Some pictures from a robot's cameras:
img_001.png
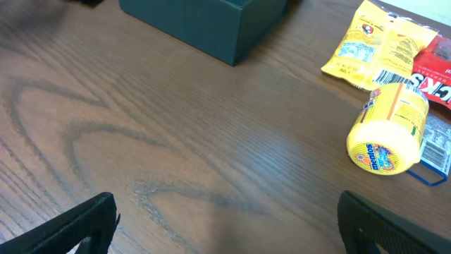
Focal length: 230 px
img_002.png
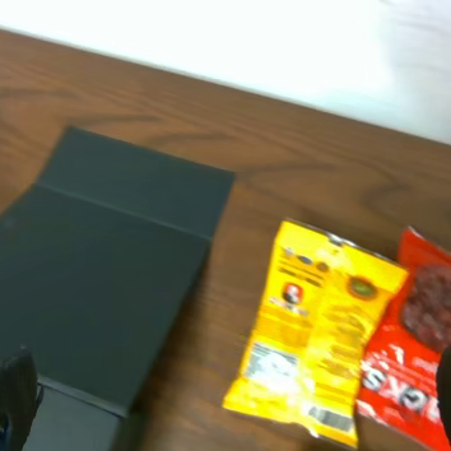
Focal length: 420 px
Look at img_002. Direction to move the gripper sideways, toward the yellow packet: right.
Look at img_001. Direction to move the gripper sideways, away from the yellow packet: left.
